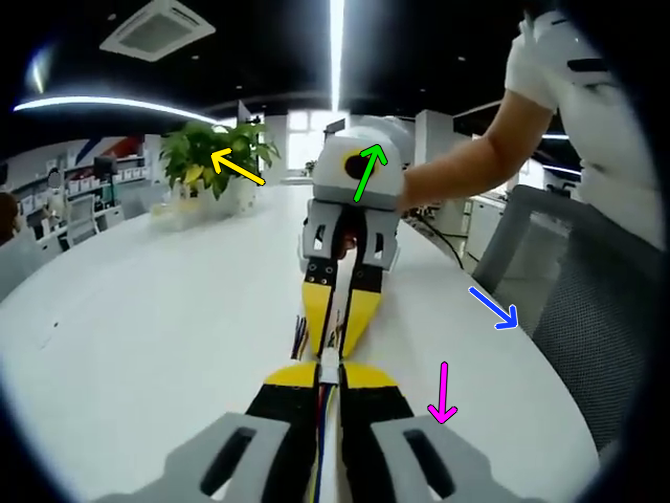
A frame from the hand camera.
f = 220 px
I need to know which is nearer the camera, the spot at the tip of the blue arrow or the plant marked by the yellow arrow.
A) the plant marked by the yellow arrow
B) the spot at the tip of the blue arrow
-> B
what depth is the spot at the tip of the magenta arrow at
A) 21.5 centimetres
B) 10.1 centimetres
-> B
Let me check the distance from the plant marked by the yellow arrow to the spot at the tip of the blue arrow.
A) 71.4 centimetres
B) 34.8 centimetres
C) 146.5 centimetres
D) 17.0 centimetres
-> A
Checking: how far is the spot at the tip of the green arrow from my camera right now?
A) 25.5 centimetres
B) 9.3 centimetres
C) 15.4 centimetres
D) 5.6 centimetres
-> C
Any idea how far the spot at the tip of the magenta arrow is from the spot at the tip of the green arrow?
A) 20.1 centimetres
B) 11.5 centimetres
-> A
